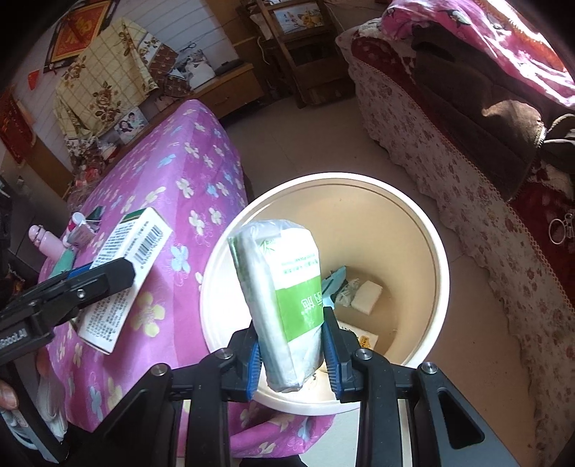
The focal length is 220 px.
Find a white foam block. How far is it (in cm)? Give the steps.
Position in the image: (368, 292)
Opposite edges: (359, 311), (373, 282)
Size in pixels = √((373 - 359)² + (311 - 282)²) = 32 px
True size ≈ 6.1 cm
Depth = focal length · true size / size in pixels = 220 · 6.1 / 32 = 41.9 cm
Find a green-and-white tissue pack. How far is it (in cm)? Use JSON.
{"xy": [276, 257], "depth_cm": 9.1}
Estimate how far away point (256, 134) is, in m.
1.170
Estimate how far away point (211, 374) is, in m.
0.065
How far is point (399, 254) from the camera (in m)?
0.262
